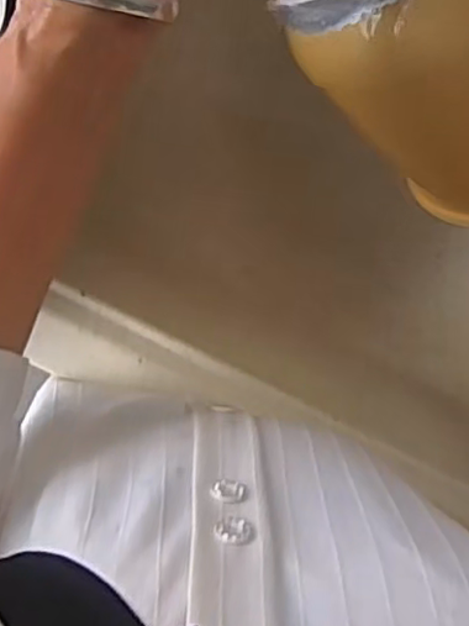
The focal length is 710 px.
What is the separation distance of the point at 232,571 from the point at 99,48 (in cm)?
17.8

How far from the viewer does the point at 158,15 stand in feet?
0.836

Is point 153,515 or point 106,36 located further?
point 153,515

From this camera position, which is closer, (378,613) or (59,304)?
(378,613)

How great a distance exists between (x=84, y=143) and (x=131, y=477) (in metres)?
0.126

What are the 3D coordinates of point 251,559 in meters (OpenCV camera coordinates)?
(0.007, 0.077, 0.254)

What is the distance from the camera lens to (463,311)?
593 mm

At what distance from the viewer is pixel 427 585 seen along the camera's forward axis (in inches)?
9.59

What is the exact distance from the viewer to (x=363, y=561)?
0.254 metres

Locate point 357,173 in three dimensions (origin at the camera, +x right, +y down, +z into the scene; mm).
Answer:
(108, -123, 614)

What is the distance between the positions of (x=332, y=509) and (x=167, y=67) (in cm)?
43.2

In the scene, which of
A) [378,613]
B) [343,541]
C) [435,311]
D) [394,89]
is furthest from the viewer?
[435,311]

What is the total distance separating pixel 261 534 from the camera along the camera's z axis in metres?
0.265

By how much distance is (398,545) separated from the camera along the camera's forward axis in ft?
0.851

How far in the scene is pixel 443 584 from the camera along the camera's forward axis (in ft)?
0.800

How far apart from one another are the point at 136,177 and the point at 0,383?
338 millimetres

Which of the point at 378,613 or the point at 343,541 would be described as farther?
the point at 343,541

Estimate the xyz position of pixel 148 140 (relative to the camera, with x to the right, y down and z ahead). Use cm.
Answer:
(-7.4, -15.0, 61.1)

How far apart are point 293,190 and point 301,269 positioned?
70 mm

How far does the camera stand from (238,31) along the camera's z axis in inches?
23.18

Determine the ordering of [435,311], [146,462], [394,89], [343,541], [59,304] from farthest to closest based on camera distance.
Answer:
[435,311]
[59,304]
[394,89]
[146,462]
[343,541]

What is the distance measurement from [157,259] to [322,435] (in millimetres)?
269

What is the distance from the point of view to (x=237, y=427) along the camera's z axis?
330 millimetres
